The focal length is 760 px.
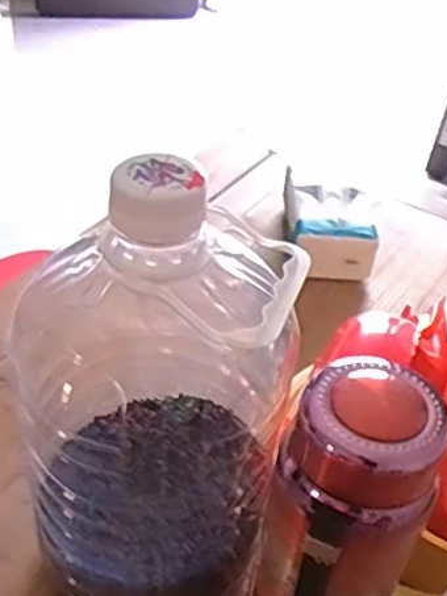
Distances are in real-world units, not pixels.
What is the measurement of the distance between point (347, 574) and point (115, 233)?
212 millimetres

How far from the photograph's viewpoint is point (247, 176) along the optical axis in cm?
102.6

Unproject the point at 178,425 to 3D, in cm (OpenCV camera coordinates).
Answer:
(-3.4, 9.5, 55.7)

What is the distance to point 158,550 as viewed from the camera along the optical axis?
0.477 m

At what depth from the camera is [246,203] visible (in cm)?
97.5

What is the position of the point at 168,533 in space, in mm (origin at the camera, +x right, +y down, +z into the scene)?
(-35, 154, 485)

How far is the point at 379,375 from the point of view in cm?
35.8

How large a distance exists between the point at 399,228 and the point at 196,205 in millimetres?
591

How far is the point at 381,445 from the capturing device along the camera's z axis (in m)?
0.334

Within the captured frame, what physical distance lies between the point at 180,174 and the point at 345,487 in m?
0.172

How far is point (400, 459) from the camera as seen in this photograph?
1.092ft

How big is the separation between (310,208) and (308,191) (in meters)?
0.024

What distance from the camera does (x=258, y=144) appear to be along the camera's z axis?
1115mm

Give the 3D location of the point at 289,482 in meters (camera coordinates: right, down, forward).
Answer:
(0.033, 0.091, 0.372)

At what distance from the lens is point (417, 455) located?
1.088 ft

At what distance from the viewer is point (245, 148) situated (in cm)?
110.2
